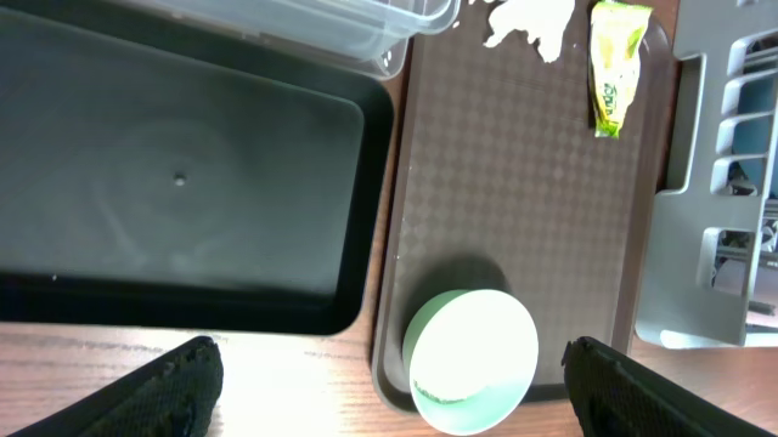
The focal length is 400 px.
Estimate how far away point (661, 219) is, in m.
0.43
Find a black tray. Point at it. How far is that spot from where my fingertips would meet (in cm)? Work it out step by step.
Where the fingertips would meet: at (388, 358), depth ≈ 9.5 cm
Black tray: at (196, 145), depth ≈ 27.4 cm
Forward = object depth - fingertip depth = 27.4 - 9.5 = 17.9 cm
Right of the fingertips ≈ -13.6 cm
Down from the fingertips ≈ -8.5 cm
Distance = sqrt(forward^2 + right^2 + down^2) = sqrt(17.9^2 + (-13.6)^2 + (-8.5)^2) = 24.0 cm
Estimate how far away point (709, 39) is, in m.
0.41
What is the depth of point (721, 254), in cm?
38.5
